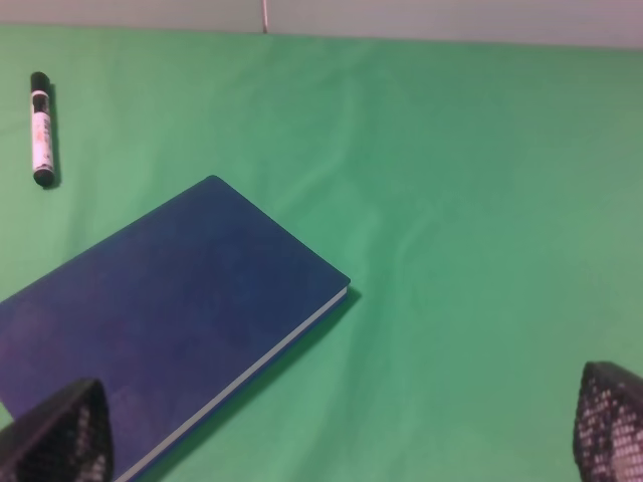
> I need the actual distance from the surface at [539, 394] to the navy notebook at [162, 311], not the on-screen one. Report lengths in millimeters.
The segment joining the surface at [539, 394] and the navy notebook at [162, 311] has a length of 249 mm.
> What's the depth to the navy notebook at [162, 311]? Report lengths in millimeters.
The z-distance from the camera to the navy notebook at [162, 311] is 408 mm.
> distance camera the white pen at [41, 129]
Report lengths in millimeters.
Seen from the camera, the white pen at [41, 129] lies at a depth of 527 mm.
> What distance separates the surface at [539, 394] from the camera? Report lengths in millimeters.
The camera sees the surface at [539, 394] at a depth of 390 mm.
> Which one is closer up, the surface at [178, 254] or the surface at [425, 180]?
In the depth comparison of the surface at [178, 254] and the surface at [425, 180], the closer one is the surface at [178, 254].
